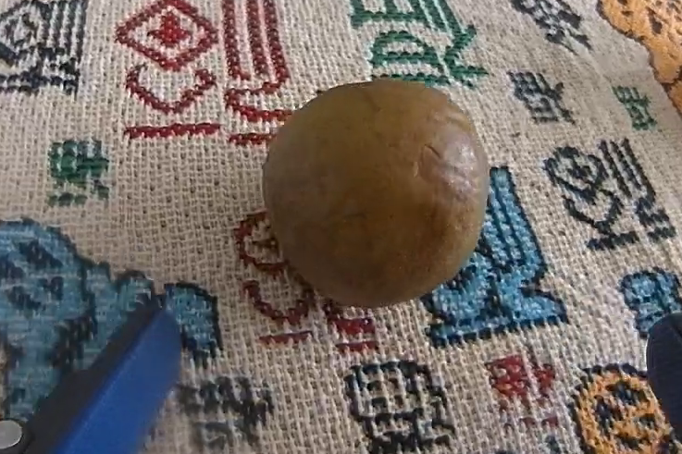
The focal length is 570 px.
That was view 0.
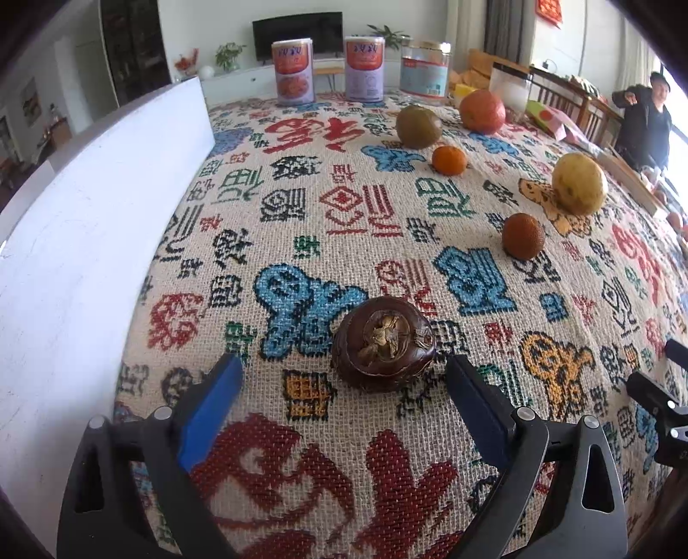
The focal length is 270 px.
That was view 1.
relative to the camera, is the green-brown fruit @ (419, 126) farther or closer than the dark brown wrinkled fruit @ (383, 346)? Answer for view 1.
farther
